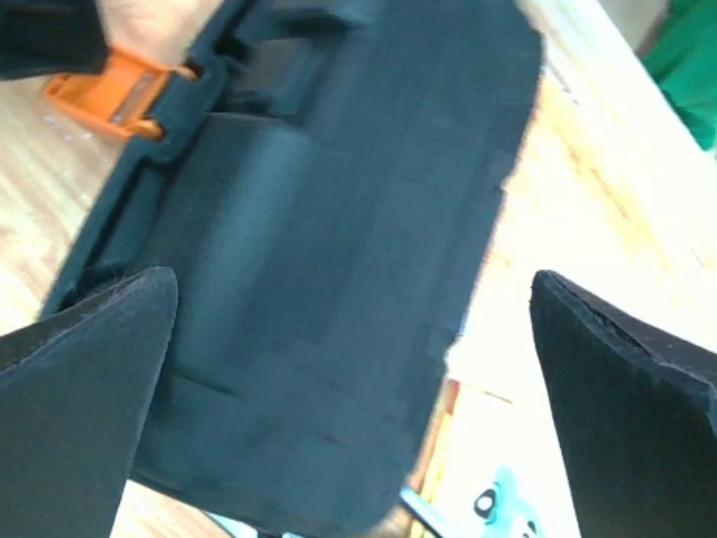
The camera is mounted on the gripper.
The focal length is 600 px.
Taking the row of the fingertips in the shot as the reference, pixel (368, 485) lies below it.
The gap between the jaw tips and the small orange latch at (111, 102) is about 158 mm.
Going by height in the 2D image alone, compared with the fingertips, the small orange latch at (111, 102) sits higher.
